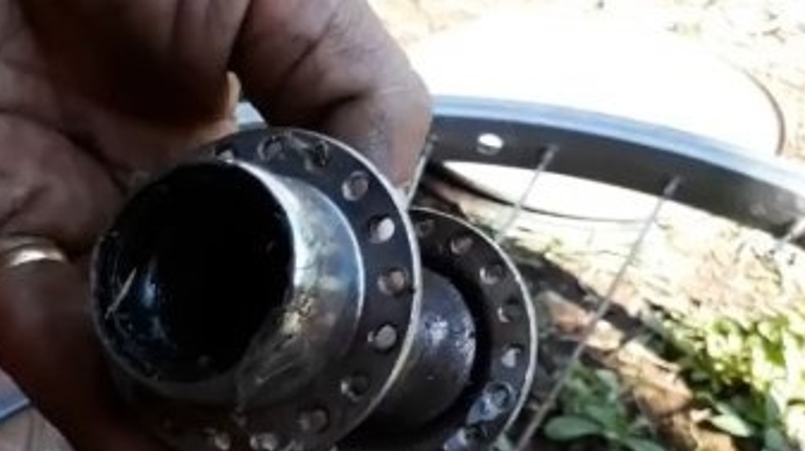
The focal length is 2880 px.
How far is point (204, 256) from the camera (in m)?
0.623
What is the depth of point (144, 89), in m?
0.707
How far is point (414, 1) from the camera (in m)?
1.084
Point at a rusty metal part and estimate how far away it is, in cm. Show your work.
Pixel: (306, 316)
Edge pixels: (96, 249), (521, 387)
Size in pixels = √((521 − 96)² + (387 − 249)²) = 447 px
Actual size ≈ 9.5 cm
Depth = focal length × actual size ÷ size in pixels = 2880 × 9.5 ÷ 447 = 61.2 cm
